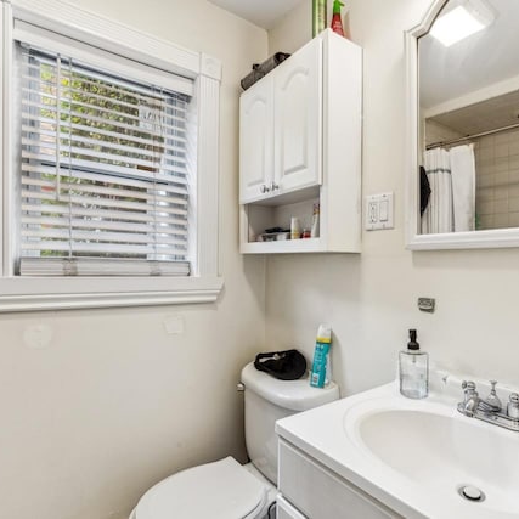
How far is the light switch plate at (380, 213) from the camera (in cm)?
119.6
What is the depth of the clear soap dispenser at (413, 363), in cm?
104.2
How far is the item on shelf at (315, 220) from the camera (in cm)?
130.6
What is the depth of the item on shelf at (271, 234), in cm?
152.3
